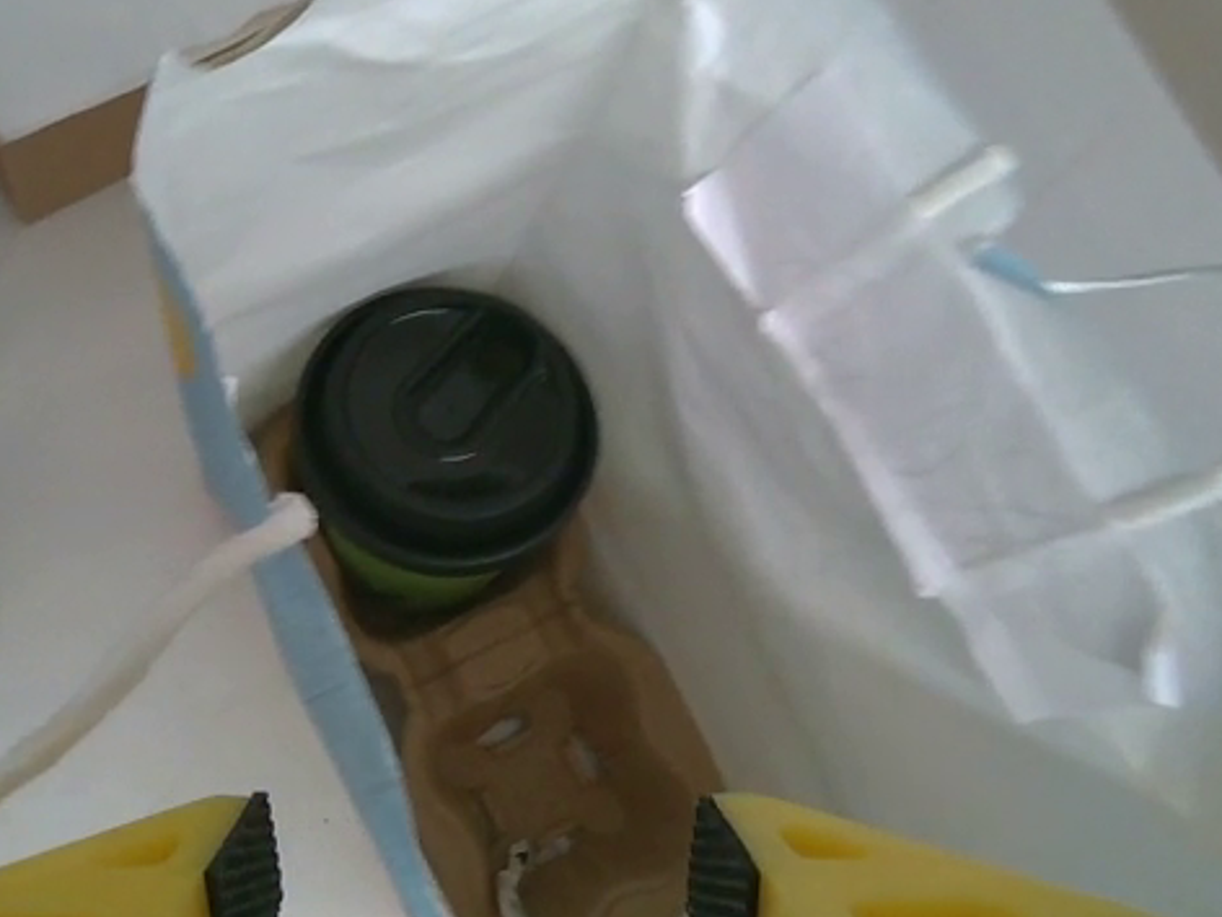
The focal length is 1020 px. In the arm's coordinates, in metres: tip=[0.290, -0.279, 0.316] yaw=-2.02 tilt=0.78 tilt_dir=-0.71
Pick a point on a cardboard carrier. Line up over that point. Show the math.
Cardboard carrier: pixel (542, 739)
Where the gripper would land: (403, 825)
Error right in the image ≈ 0.092 m
Error up in the image ≈ 0.019 m
Image right, in the arm's axes = (cos(yaw), sin(yaw)) = (cos(-2.02), sin(-2.02)) = (-0.434, -0.901)
Image up, in the arm's axes = (-sin(yaw), cos(yaw)) = (0.901, -0.434)
Move = error right × image right + error up × image up = 0.092 × (-0.434, -0.901) + 0.019 × (0.901, -0.434) = (-0.023, -0.091) m
Goal = tip + move = (0.290, -0.279) + (-0.023, -0.091) = (0.267, -0.370) m
Distance to move = √((-0.023)² + (-0.091)²) = 0.094 m
Lined up before moving (within 0.02 m)? 0.094 ≥ 0.02, so no
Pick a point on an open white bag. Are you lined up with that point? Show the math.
Open white bag: pixel (850, 182)
Where the gripper would land: (403, 825)
Error right in the image ≈ 0.085 m
Error up in the image ≈ 0.112 m
Image right, in the arm's axes = (cos(yaw), sin(yaw)) = (cos(-2.02), sin(-2.02)) = (-0.434, -0.901)
Image up, in the arm's axes = (-sin(yaw), cos(yaw)) = (0.901, -0.434)
Move = error right × image right + error up × image up = 0.085 × (-0.434, -0.901) + 0.112 × (0.901, -0.434) = (0.064, -0.125) m
Goal = tip + move = (0.290, -0.279) + (0.064, -0.125) = (0.354, -0.404) m
Distance to move = √(0.064² + (-0.125)²) = 0.140 m
Lined up (within 0.02 m)? 0.140 ≥ 0.02, so no
